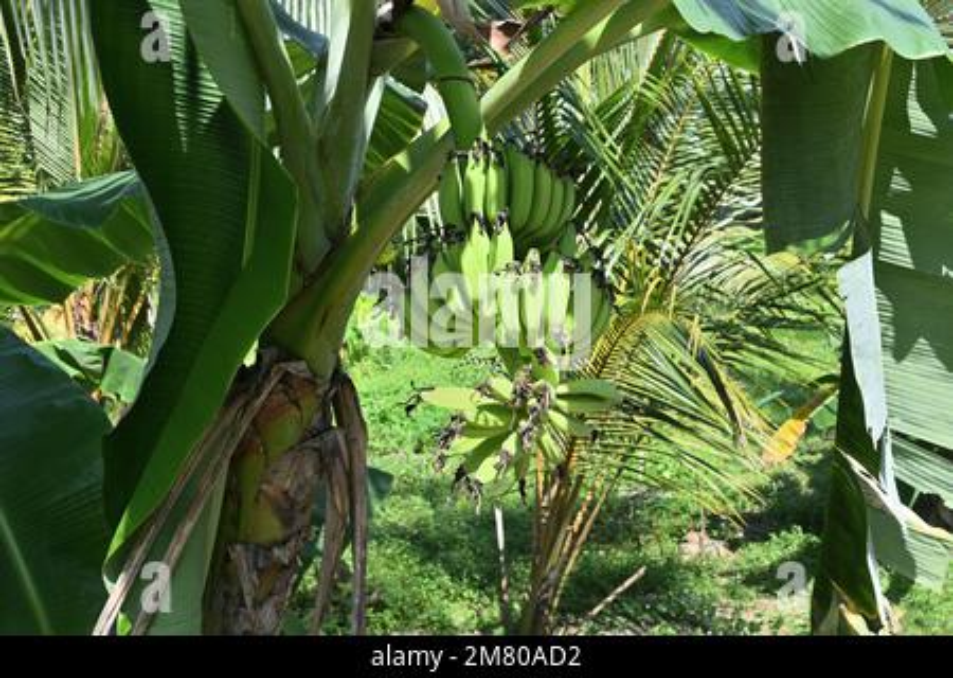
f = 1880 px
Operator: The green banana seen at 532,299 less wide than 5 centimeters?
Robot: yep
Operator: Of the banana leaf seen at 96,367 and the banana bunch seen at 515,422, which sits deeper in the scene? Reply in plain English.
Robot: It would be the banana leaf.
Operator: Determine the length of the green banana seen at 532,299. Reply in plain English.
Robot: Around 14 centimeters, longest side.
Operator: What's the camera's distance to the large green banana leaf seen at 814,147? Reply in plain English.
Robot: About 331 centimeters from the camera.
